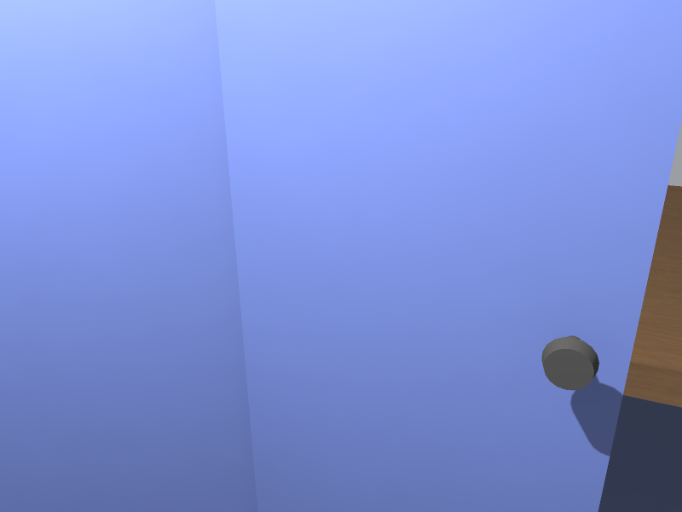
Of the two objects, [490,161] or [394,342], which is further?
[394,342]

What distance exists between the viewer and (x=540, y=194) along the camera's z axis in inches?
11.27

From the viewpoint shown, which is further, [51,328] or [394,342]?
[51,328]

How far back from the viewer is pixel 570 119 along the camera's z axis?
10.56 inches

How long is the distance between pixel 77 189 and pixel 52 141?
0.03 m

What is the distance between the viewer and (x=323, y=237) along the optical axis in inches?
13.89

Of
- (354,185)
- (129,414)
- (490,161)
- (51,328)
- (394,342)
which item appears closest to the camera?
(490,161)

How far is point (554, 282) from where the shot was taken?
29.9cm

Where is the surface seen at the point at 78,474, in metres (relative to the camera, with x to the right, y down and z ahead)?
(-0.224, 0.186, 0.475)

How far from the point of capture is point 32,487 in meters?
0.48

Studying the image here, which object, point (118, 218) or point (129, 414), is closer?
point (118, 218)

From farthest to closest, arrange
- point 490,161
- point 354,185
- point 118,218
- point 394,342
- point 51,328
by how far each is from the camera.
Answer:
point 51,328 → point 118,218 → point 394,342 → point 354,185 → point 490,161

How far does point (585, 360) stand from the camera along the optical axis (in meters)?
0.28

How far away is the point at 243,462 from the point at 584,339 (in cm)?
29.9

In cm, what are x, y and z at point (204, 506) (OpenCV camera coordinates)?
(-11.9, 21.8, 48.5)

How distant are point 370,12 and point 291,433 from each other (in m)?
0.30

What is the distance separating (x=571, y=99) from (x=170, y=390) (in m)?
0.35

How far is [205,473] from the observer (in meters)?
0.47

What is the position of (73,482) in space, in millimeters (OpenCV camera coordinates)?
(-230, 195, 478)

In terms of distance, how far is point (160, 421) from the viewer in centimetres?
45.2

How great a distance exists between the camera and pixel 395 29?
0.29m

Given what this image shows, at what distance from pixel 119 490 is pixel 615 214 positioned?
0.45m

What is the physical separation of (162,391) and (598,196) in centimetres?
34.5
